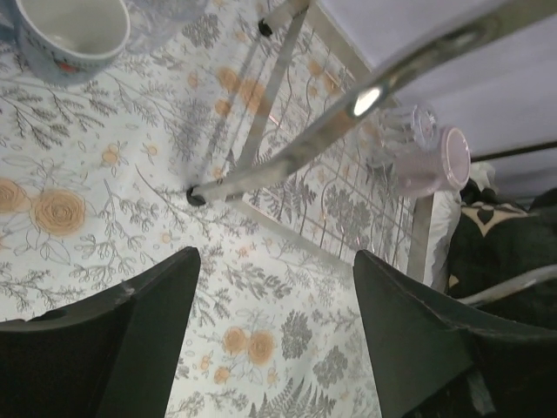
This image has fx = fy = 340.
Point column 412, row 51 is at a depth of 19.9 centimetres.
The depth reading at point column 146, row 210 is 33.2 centimetres.
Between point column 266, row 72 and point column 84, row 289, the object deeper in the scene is point column 266, row 72.
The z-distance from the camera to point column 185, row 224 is 35.8 centimetres.
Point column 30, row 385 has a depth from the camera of 5.5 centimetres.
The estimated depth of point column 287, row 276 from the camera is 44.6 centimetres.
